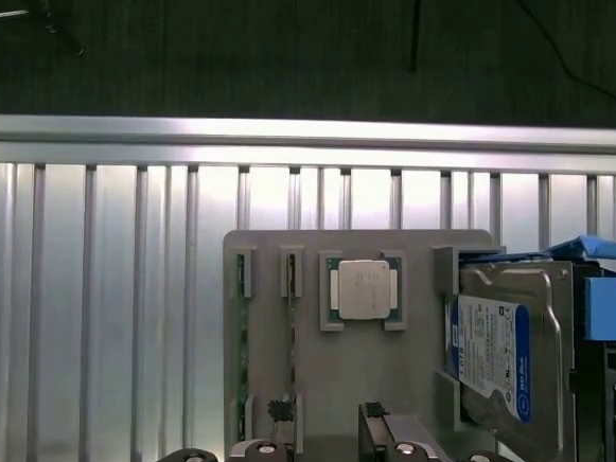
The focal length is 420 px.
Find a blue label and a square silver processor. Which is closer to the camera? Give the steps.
Blue label: at (524, 408), depth: about 20.7 cm
Square silver processor: at (364, 278), depth: about 30.5 cm
Depths: 20.7 < 30.5
Answer: blue label
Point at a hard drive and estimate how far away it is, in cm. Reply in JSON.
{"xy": [540, 381], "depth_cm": 19.4}
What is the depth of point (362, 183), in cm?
32.8
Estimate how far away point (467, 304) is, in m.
0.27
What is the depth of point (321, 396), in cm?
31.5
